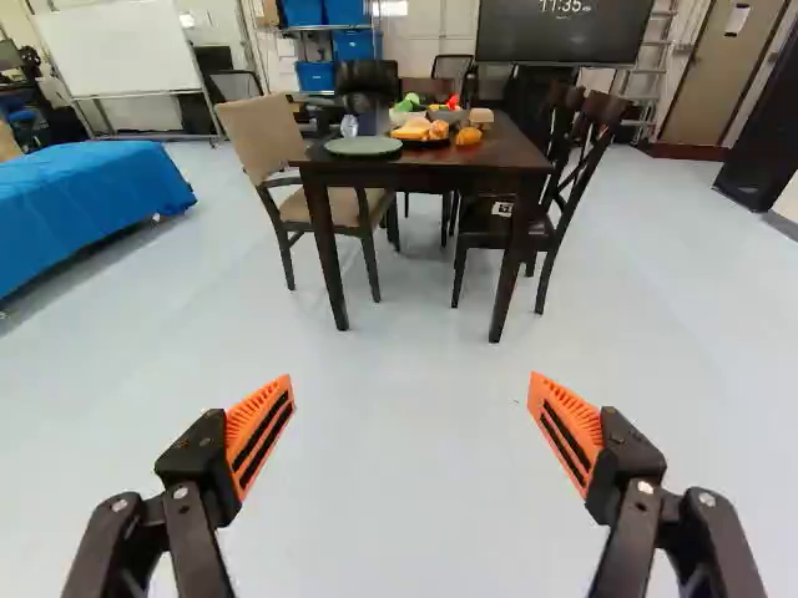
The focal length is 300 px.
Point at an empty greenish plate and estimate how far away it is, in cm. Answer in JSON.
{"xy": [364, 145], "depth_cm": 93.7}
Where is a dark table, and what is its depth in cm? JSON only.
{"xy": [461, 160], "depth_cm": 86.3}
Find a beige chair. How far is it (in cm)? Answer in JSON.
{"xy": [264, 136], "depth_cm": 117.3}
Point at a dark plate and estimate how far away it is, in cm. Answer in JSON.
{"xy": [430, 143], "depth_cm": 101.3}
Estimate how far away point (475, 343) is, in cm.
124.0
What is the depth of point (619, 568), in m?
0.080
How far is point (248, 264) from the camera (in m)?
1.757
